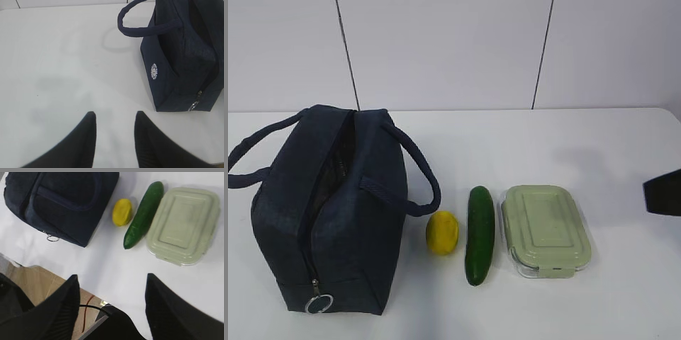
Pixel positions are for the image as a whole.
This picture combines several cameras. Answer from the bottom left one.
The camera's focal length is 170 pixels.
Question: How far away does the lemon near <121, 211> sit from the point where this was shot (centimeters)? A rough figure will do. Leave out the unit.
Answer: 40

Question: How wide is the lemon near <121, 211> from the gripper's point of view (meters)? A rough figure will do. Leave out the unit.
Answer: 0.05

